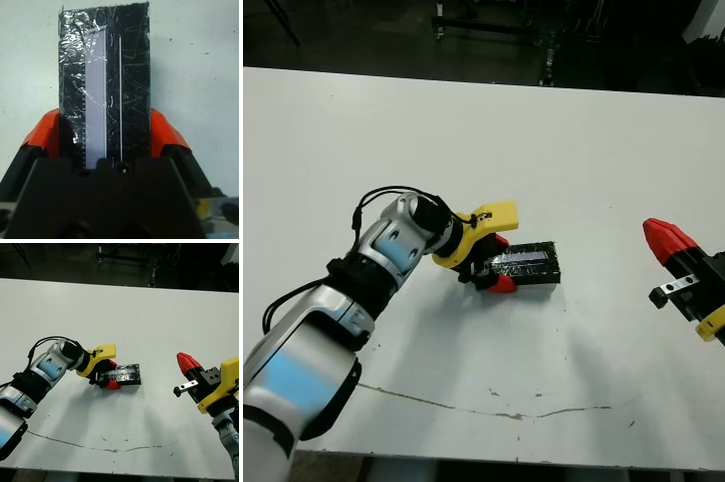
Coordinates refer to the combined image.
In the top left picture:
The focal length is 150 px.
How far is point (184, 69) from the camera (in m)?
0.15
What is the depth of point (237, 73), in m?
0.15
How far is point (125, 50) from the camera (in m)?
0.10
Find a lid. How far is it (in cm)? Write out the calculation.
Position in the image: (103, 74)
Edges: (59, 87), (149, 85)
Size in the image = sqrt((149 - 59)^2 + (87 - 85)^2) = 90 px
Actual size ≈ 6.3 cm
Distance = focal length * actual size / size in the image = 150 * 6.3 / 90 = 10.5 cm
